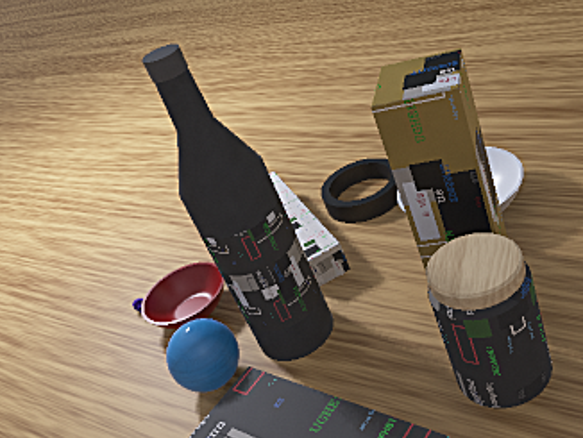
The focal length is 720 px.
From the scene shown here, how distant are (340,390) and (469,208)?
192 millimetres

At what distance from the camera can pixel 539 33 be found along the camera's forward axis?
103.9cm

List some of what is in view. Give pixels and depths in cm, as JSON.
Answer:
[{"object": "ball", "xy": [202, 354], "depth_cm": 63.8}]

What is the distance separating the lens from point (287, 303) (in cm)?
63.5

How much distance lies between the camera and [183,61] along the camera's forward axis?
21.41 inches

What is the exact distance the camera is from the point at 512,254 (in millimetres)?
496

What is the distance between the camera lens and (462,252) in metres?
0.517

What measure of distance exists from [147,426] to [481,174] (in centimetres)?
37.8

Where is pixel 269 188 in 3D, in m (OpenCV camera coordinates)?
(-0.018, -0.025, 0.598)

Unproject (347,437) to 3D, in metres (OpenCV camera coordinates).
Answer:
(0.043, 0.164, 0.541)

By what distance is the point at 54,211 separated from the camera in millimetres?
1129

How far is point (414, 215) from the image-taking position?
1.952ft

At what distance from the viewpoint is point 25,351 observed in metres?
0.844
